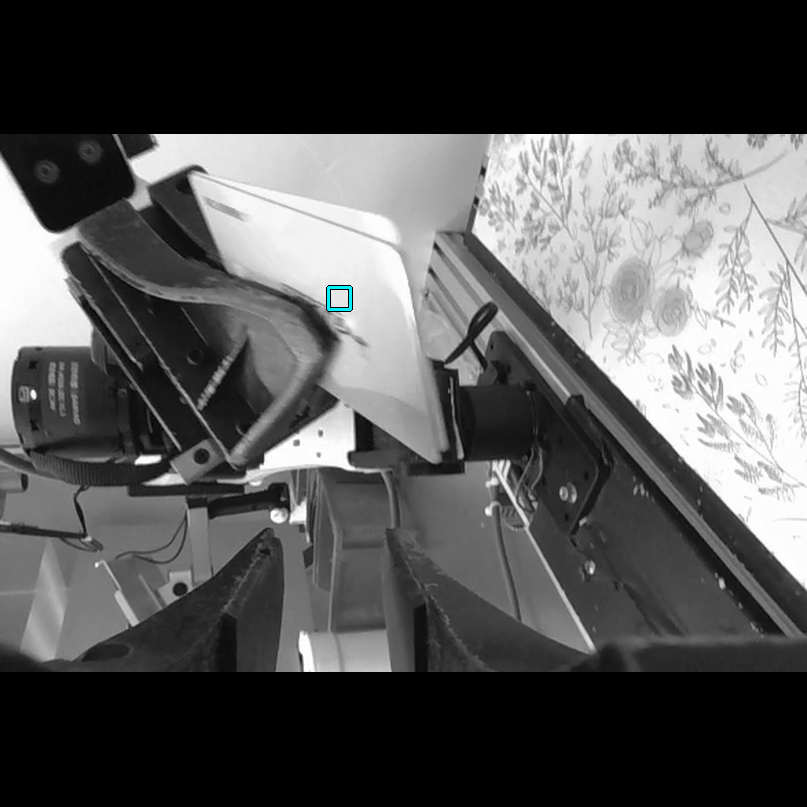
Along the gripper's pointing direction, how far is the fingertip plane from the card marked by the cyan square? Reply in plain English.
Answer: Depth-wise, along the approach, the card marked by the cyan square lies in front of the fingers by 2.8cm.
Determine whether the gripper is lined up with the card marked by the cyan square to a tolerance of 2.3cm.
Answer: no
